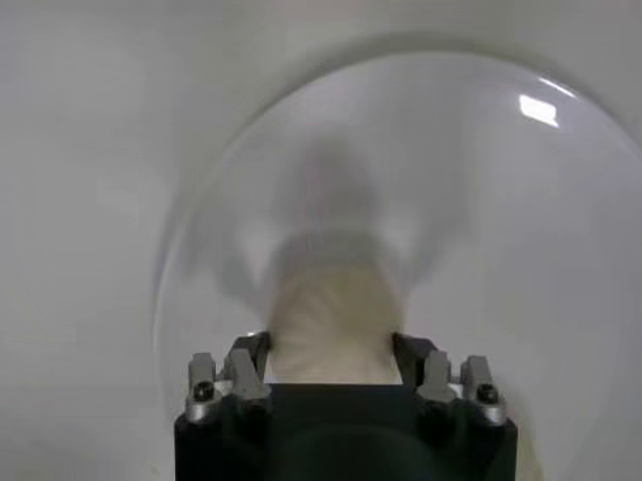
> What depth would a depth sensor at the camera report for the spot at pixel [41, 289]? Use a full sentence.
Looking through the camera, the spot at pixel [41, 289] is about 24.9 centimetres away.
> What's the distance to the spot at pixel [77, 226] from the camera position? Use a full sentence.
The depth of the spot at pixel [77, 226] is 25.0 centimetres.
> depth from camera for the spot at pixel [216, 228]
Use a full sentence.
The spot at pixel [216, 228] sits 24.7 centimetres from the camera.
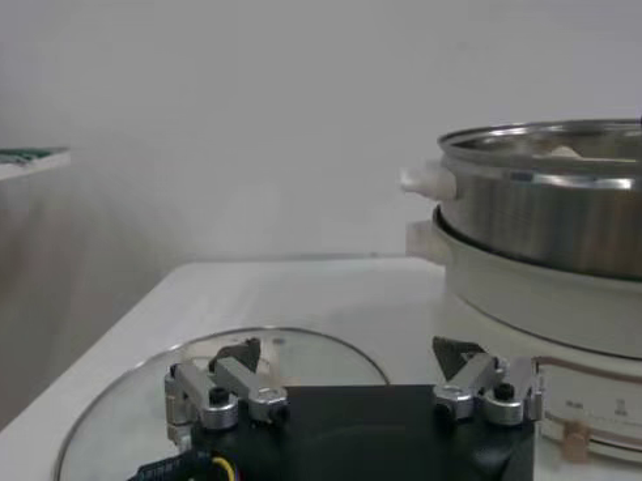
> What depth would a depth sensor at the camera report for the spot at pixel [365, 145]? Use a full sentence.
Looking through the camera, the spot at pixel [365, 145] is about 67.5 centimetres away.
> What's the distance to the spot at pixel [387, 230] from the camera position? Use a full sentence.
The depth of the spot at pixel [387, 230] is 71.8 centimetres.
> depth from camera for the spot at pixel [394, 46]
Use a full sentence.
The spot at pixel [394, 46] sits 62.3 centimetres from the camera.
